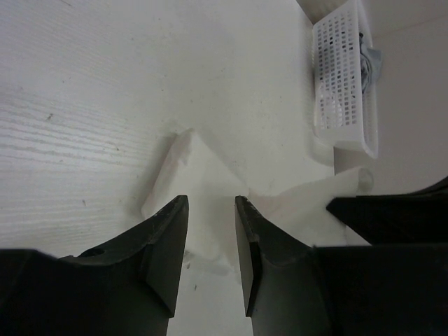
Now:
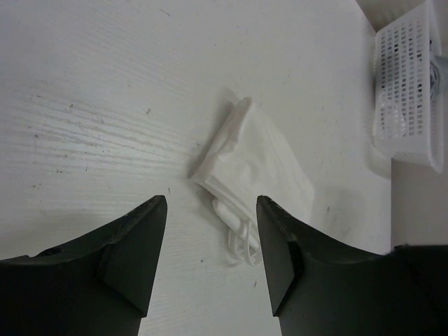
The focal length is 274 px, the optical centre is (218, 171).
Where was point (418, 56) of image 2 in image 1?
[350, 48]
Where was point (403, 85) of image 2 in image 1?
[338, 77]
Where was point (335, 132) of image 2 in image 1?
[275, 125]
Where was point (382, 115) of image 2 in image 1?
[322, 106]
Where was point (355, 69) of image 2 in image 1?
[294, 62]
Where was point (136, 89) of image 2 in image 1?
[31, 92]
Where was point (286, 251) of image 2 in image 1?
on the gripper
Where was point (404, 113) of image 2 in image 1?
[340, 104]
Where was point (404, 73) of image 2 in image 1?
[339, 65]
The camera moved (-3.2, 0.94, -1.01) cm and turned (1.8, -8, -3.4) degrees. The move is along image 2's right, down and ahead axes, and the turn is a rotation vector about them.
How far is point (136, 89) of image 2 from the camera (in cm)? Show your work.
In image 1: (31, 92)
Lens distortion: small
With the camera's turn undone = (31, 92) rotated by (-1.8, 8, 3.4) degrees = (88, 98)
Shift in x = 88 - 136 = -48 px
Pixels from centre = 88 - 218 = -130 px
Depth = (focal length * move right - pixels from centre * move ahead) / shift = (274 * (-3.2) - (-130) * (-1.01)) / (-48) = (-876.8 - 131.3) / (-48) = -1008.1 / (-48) = 21.0 cm
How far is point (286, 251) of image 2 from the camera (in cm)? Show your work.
In image 1: it moves with the camera, so can't triangulate
Depth: about 8.6 cm
